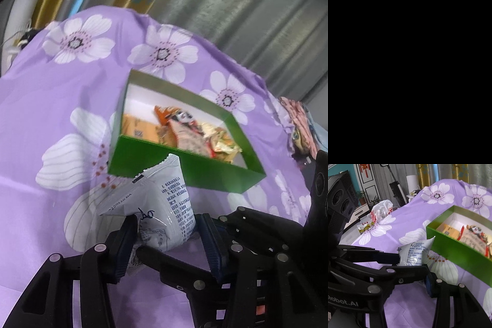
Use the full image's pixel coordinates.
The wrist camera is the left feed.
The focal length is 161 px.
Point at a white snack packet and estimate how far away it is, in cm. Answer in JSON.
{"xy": [165, 206], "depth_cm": 10.3}
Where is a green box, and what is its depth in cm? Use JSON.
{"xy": [205, 174], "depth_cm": 22.3}
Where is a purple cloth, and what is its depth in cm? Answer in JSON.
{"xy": [40, 101], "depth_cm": 18.0}
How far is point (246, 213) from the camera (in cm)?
13.6
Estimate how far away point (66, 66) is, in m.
0.26
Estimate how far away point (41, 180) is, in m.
0.14
